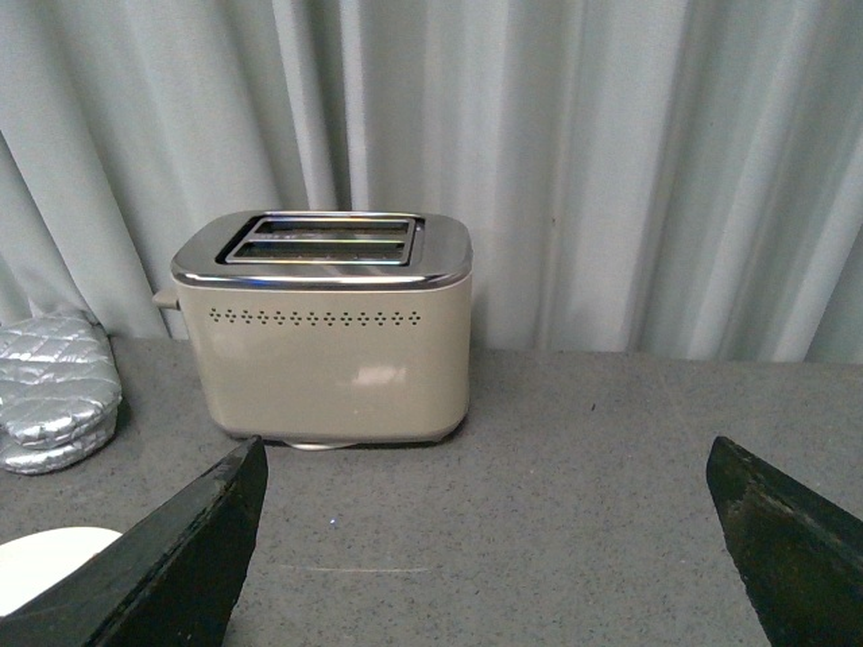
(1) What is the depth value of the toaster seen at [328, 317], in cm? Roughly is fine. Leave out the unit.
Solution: 42
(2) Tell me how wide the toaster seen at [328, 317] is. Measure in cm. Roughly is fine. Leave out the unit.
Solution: 24
